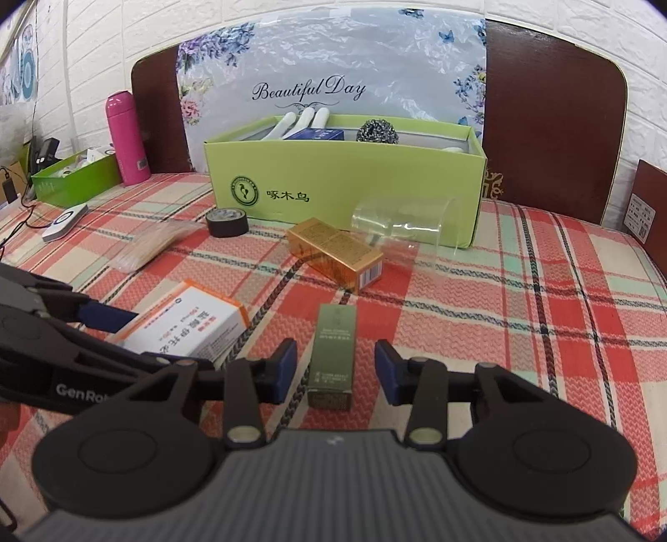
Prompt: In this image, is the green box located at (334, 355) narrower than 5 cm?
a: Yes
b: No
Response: a

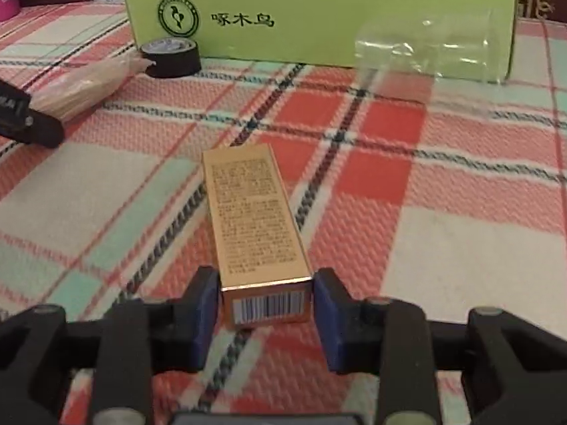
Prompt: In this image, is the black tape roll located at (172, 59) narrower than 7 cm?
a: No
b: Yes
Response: b

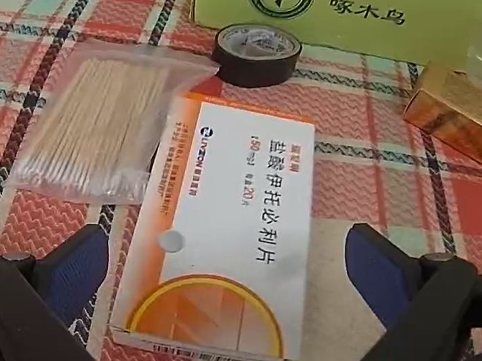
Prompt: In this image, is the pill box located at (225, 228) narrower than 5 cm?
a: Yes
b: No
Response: b

